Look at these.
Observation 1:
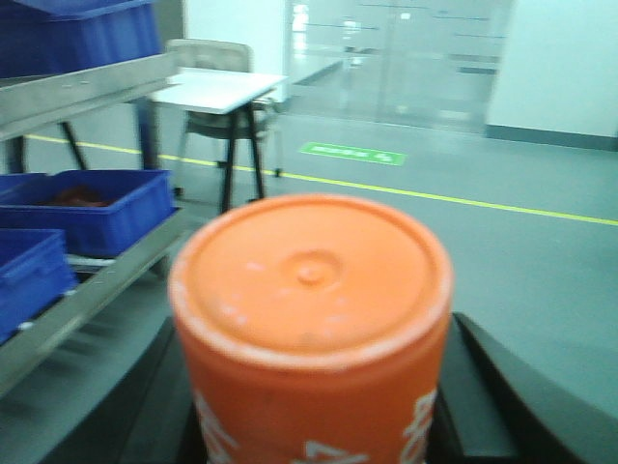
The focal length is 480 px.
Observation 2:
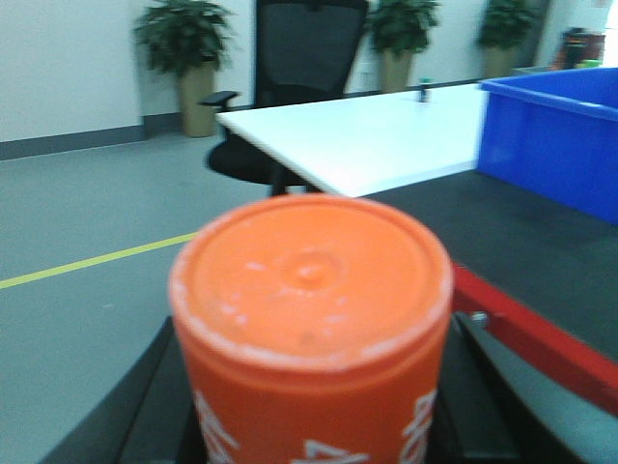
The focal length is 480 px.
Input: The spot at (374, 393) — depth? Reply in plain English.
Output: I'd estimate 6.7 centimeters.
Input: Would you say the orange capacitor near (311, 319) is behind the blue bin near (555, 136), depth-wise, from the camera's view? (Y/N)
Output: N.
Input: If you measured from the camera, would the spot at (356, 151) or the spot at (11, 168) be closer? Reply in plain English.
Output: The spot at (356, 151) is in front.
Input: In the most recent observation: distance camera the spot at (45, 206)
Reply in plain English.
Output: Somewhere near 265.2 centimeters.
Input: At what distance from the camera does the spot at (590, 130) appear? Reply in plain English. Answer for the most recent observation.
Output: 70.5 centimeters from the camera.
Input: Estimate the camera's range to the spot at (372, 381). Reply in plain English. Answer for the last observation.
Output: Depth: 6.6 centimeters.
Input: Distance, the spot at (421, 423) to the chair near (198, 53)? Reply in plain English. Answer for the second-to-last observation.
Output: About 243.8 centimeters.
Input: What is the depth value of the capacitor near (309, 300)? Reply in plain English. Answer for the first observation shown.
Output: 7.4 centimeters from the camera.
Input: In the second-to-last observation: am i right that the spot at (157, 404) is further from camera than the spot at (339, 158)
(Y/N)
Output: N.
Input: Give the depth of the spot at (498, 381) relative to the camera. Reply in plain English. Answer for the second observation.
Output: It's roughly 8.2 centimeters from the lens.
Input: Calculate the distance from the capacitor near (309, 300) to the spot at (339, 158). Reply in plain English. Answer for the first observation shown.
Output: Roughly 324.6 centimeters.
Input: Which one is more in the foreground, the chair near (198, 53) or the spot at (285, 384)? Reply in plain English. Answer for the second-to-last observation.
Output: The spot at (285, 384) is closest.
